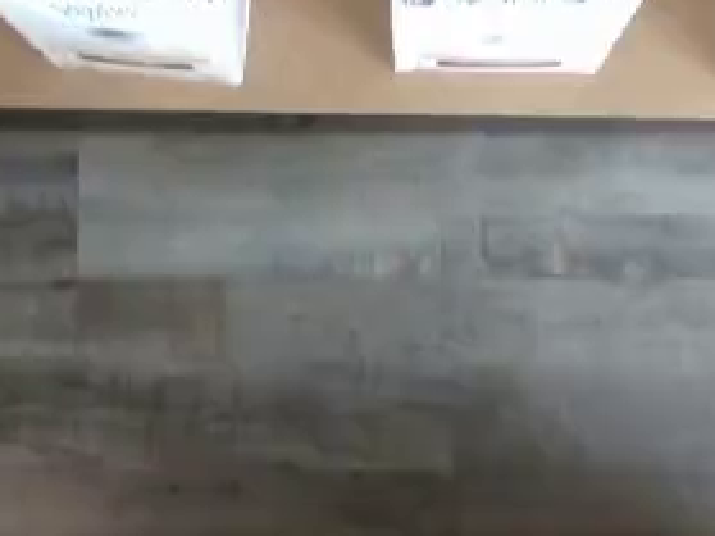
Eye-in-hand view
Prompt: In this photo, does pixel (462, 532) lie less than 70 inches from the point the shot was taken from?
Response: Yes.

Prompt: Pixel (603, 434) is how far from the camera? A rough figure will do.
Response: Roughly 39 inches.

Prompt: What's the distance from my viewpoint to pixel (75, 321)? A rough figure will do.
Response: Roughly 39 inches.

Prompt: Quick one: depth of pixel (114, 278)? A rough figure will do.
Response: Roughly 40 inches.

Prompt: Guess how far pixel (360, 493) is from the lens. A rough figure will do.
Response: Roughly 39 inches.

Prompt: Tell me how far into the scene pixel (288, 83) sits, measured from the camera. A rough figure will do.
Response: Roughly 37 inches.

